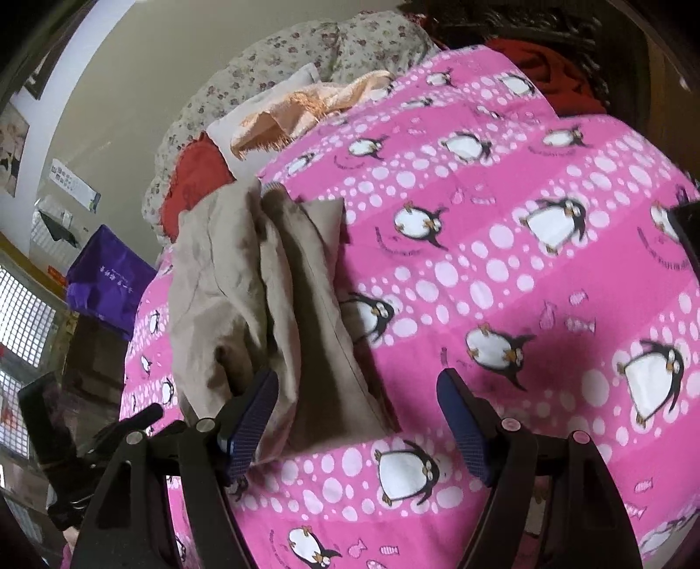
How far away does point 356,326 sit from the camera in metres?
0.220

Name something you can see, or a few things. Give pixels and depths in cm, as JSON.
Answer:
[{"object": "beige garment", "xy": [262, 306], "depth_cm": 17.8}, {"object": "bedspread", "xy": [525, 285], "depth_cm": 16.5}]

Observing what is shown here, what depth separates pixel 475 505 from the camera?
12.4 cm

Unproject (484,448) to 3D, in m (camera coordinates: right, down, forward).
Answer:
(0.038, 0.044, 0.064)

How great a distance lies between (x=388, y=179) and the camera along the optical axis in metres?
0.256

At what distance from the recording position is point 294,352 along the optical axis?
17.5 centimetres

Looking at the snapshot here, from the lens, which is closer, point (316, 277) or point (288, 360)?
point (288, 360)

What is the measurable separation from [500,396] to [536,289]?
0.078 m

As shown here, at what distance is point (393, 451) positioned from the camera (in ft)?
0.567

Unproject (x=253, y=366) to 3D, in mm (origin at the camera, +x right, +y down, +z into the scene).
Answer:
(-71, 46, 174)

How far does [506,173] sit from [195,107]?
99.6 centimetres

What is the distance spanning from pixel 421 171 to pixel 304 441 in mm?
263

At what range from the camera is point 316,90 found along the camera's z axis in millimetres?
512

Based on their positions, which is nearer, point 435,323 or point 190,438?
point 190,438

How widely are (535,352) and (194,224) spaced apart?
302 mm

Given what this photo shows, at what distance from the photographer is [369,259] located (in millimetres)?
244

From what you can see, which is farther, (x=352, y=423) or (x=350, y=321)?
(x=350, y=321)

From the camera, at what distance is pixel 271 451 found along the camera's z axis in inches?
6.35
